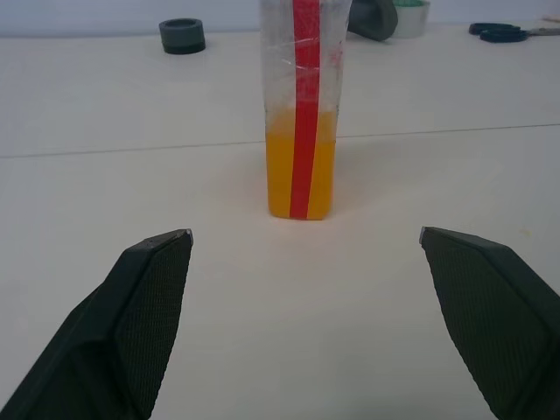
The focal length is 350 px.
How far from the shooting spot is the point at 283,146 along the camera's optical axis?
19.5cm

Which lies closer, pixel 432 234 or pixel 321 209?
pixel 432 234

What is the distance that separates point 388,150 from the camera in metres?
0.286

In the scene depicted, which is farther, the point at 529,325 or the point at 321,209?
the point at 321,209

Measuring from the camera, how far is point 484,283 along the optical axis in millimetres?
74

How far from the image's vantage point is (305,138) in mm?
191

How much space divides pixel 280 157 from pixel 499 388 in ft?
0.504

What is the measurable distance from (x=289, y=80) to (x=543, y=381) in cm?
15.6

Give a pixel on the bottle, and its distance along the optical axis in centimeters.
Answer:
(301,113), 18.4 centimeters

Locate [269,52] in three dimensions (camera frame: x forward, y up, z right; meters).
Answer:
(0.169, 0.079, -0.007)

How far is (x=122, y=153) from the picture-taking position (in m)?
0.286

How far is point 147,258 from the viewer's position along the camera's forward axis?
2.87 inches

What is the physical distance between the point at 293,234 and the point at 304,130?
64 mm

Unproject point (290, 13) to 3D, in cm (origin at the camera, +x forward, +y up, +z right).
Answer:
(15.7, 9.2, 0.4)

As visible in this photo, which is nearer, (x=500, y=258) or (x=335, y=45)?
(x=500, y=258)

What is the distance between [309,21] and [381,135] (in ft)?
0.552

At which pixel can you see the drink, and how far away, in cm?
(285,176), 20.5 cm

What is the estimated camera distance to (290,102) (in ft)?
0.595

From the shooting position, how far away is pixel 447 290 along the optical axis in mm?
89
